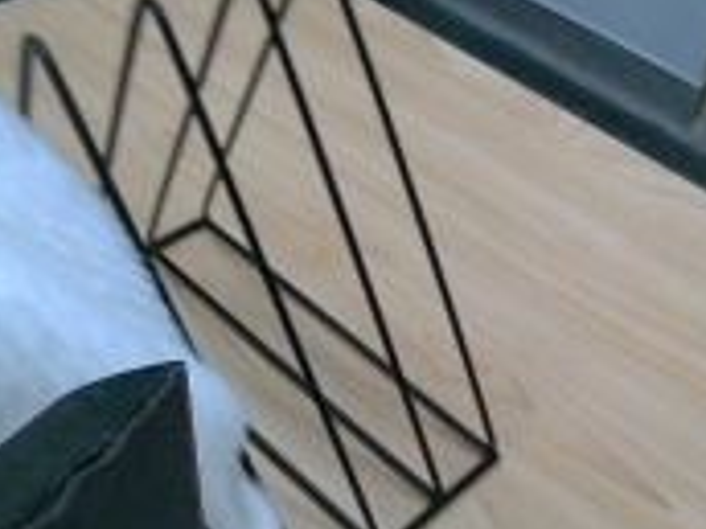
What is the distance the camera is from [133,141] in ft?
1.629

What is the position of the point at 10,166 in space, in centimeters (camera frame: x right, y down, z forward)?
(-7.6, -2.2, 22.1)

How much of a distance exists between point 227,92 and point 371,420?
0.239 metres

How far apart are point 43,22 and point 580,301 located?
1.192 feet

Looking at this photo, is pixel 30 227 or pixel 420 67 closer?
pixel 30 227

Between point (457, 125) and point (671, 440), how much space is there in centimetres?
23.0

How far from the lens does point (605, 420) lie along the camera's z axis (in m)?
0.366

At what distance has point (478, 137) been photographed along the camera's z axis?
50.6cm

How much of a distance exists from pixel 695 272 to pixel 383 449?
0.623 ft

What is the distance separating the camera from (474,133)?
1.667 ft

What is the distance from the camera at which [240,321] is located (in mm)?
404

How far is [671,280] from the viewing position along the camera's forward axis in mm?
426

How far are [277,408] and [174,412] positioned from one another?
0.288 meters

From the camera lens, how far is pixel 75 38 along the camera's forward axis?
56.5cm

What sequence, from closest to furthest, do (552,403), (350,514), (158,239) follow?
(350,514) → (552,403) → (158,239)

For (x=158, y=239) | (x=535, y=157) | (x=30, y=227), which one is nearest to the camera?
(x=30, y=227)

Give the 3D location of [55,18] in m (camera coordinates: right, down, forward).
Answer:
(-0.171, -0.144, 0.578)

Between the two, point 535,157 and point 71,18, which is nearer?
point 535,157

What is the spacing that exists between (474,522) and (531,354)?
0.296ft

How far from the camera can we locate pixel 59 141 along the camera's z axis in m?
0.497

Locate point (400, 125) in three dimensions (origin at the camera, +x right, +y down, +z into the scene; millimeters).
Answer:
(28, -78, 512)

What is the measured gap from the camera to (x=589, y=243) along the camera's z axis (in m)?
0.444
